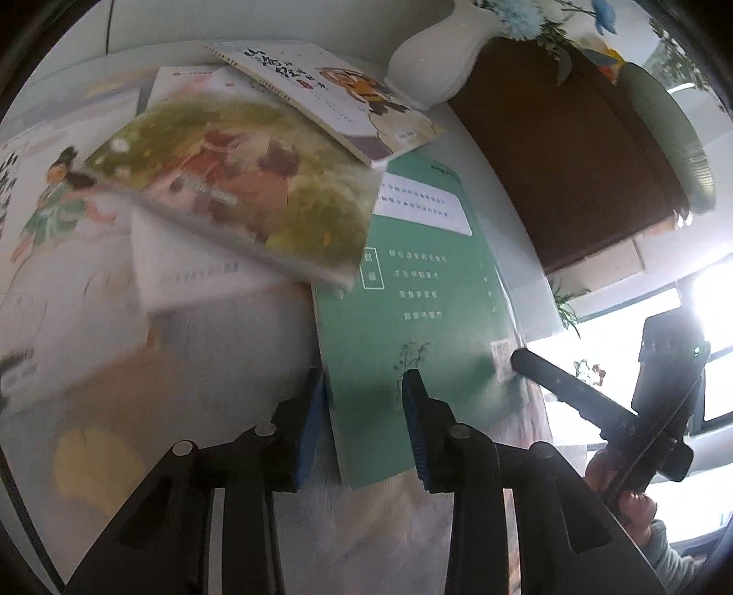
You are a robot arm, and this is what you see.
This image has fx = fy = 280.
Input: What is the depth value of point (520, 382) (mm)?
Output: 192mm.
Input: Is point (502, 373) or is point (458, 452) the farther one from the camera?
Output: Point (502, 373).
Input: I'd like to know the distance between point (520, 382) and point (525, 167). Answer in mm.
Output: 281mm.
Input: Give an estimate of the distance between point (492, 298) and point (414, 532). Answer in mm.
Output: 179mm.
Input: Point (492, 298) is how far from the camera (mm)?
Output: 205mm.
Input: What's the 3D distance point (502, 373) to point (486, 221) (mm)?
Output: 170mm.
